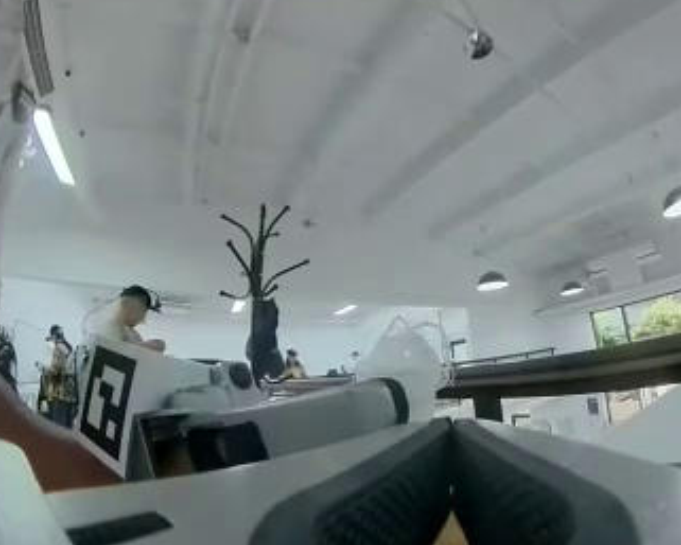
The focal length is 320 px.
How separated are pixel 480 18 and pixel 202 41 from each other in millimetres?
2756

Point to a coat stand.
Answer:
[259, 272]

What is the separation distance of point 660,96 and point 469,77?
2.928 metres

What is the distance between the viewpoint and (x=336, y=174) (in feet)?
17.770

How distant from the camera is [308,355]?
7381mm

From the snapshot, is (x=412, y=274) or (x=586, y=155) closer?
(x=586, y=155)

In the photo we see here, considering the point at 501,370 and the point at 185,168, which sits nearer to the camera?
the point at 501,370

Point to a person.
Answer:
(130, 319)

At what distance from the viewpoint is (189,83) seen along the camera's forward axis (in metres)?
3.238

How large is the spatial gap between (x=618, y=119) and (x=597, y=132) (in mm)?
397

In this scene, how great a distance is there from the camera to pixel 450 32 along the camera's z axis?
277.9 centimetres

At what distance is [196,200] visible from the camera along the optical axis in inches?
211.12

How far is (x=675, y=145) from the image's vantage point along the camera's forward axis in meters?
3.169

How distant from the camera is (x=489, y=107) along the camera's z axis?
3678 millimetres

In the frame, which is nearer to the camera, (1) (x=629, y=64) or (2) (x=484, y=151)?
(1) (x=629, y=64)

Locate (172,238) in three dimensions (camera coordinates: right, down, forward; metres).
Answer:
(-3.300, -0.625, 6.372)

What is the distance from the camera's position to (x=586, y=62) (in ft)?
8.598

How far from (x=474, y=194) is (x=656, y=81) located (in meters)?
3.672

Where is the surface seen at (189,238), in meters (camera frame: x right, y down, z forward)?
(-2.958, -0.629, 6.407)
